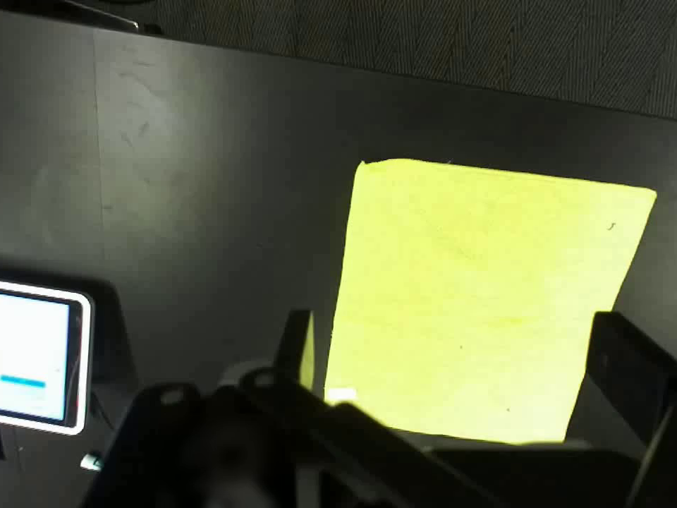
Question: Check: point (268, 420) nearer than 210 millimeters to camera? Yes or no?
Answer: yes

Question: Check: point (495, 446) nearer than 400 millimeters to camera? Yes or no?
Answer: no

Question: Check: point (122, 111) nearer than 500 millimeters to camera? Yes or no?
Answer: no

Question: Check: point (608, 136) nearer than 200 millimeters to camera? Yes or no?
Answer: no

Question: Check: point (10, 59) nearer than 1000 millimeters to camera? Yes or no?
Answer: yes

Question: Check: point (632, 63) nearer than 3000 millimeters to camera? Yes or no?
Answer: yes

